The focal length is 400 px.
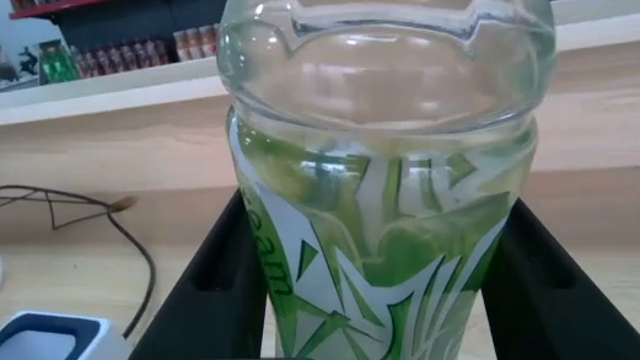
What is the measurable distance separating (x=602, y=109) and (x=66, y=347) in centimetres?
45.3

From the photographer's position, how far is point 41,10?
1.81 metres

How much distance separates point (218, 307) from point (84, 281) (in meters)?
0.43

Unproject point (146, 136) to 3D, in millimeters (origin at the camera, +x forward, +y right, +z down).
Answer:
(559, -236, -58)

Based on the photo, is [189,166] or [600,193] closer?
[600,193]

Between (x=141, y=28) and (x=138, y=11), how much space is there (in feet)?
0.26

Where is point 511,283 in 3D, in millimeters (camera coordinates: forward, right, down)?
(84, 41, 22)

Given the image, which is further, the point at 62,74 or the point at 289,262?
the point at 62,74

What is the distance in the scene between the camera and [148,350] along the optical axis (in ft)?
0.23

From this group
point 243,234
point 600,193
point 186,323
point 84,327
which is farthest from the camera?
point 600,193

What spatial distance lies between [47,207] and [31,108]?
0.23 m

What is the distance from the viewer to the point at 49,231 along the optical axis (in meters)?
0.56

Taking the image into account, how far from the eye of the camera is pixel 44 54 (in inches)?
75.87

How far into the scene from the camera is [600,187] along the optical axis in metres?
0.35

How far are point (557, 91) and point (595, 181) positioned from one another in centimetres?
9.3

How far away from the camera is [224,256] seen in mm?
93

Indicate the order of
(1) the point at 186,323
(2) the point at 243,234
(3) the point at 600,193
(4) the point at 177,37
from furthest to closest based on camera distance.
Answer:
1. (4) the point at 177,37
2. (3) the point at 600,193
3. (2) the point at 243,234
4. (1) the point at 186,323

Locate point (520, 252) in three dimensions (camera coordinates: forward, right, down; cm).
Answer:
(8.8, 4.5, 1.6)

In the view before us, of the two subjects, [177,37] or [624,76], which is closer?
[624,76]

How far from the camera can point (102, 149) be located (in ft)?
1.96

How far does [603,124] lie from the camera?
343 millimetres

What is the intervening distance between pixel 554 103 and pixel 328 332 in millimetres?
349

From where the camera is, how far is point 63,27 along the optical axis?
206.2 cm
